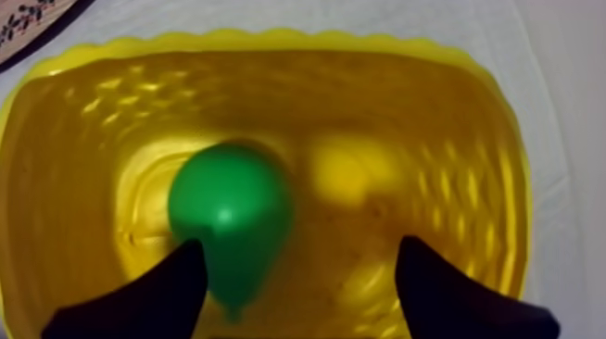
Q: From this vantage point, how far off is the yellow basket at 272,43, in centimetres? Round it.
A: Roughly 10 cm
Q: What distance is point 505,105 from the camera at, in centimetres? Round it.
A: Roughly 12 cm
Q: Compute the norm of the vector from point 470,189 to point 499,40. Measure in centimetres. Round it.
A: Roughly 15 cm
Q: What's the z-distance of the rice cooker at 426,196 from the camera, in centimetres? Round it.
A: Not visible
